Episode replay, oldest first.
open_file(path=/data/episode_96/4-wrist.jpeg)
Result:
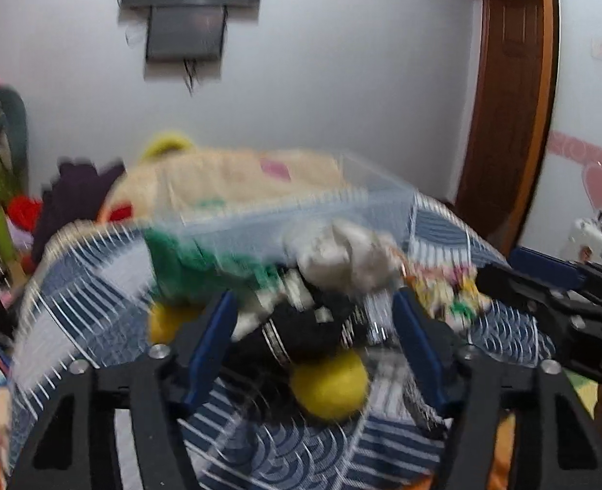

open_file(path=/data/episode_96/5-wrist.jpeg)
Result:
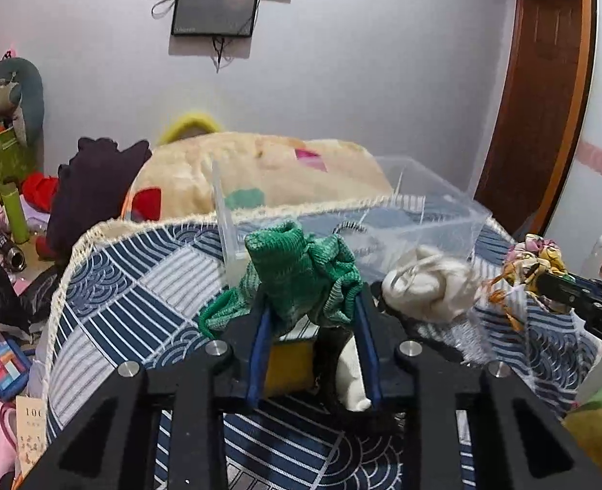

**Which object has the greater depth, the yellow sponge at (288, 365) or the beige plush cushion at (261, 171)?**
The beige plush cushion

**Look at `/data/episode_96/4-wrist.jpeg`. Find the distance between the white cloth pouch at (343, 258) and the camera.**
0.7 feet

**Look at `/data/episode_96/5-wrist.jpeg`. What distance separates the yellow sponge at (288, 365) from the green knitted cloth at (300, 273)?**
0.3 feet

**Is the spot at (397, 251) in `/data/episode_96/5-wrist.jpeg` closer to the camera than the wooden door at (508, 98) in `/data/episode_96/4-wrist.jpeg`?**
Yes

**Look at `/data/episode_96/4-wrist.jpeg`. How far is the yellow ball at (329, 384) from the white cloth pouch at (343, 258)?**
0.3 feet

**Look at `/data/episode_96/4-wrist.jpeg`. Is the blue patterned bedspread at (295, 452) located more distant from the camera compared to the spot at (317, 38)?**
No

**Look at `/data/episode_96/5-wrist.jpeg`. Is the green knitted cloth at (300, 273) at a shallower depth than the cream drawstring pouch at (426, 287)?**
Yes

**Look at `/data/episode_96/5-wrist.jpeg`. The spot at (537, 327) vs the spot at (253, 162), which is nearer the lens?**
The spot at (537, 327)

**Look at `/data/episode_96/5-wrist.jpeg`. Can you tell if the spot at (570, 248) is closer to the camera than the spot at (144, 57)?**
Yes

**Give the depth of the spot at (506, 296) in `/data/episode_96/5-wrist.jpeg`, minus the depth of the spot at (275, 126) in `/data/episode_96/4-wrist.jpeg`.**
-4.4 feet

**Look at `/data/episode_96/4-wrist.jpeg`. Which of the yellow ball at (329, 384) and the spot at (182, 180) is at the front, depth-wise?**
The yellow ball at (329, 384)

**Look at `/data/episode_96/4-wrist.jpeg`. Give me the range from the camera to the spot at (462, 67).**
5.8 feet

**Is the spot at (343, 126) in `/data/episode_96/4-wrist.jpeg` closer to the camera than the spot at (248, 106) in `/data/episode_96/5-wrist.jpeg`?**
No

